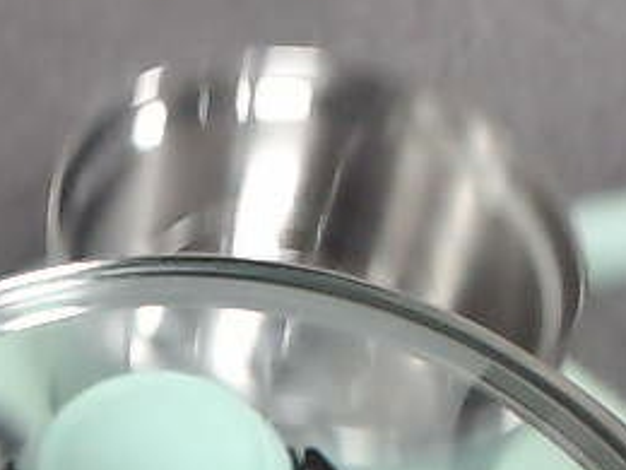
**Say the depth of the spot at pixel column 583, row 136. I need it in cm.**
around 59.5 centimetres

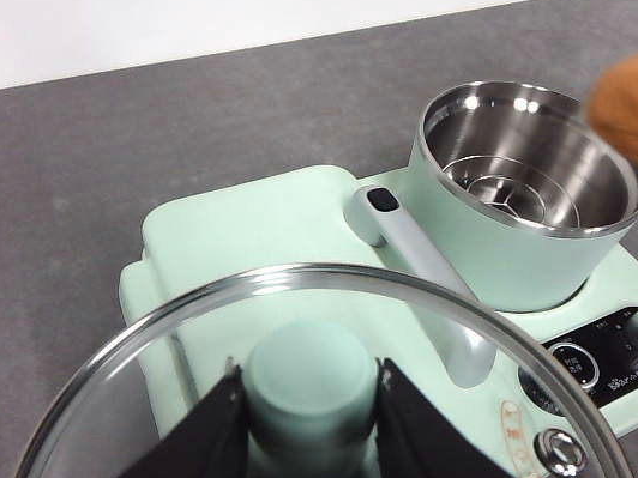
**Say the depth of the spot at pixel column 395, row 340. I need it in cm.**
around 32.8 centimetres

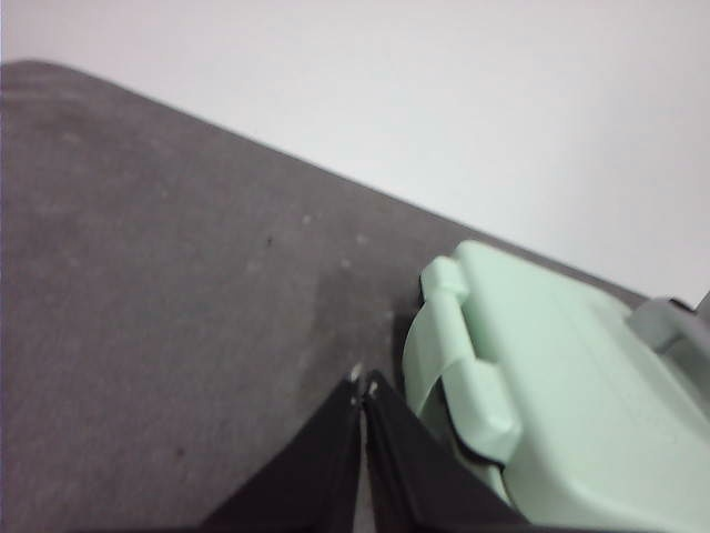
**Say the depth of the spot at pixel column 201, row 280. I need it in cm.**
around 37.5 centimetres

